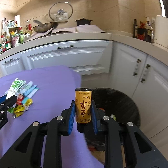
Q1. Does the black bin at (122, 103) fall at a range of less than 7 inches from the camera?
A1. no

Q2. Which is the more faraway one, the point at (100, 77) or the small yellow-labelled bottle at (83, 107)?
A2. the point at (100, 77)

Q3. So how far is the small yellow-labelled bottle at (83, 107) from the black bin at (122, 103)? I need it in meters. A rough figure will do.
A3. 0.31 meters

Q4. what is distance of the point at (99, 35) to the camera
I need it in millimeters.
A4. 559 millimeters

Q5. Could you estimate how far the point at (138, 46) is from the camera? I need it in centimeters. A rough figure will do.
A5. 34 centimeters

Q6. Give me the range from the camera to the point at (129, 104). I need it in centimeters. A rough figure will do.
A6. 31 centimeters

